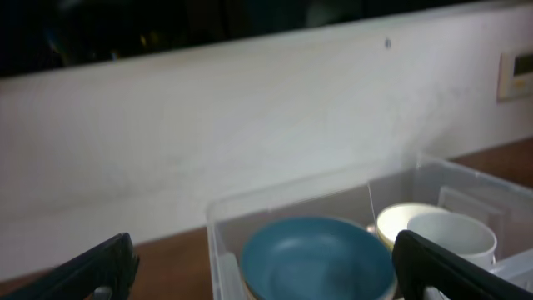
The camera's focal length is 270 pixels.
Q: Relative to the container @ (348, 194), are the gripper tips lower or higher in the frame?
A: lower
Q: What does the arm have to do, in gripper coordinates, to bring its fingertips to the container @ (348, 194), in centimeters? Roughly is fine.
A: right 15 cm, down 21 cm, forward 33 cm
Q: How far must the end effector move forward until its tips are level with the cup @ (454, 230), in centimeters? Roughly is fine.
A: approximately 16 cm
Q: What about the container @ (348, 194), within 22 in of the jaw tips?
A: yes
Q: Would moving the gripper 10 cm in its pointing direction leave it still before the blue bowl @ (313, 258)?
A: yes
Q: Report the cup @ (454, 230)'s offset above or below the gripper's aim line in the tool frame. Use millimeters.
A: down 144 mm
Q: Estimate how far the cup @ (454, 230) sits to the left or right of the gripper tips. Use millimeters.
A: right 213 mm
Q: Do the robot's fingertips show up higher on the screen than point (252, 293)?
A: yes
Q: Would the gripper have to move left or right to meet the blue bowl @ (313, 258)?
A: right
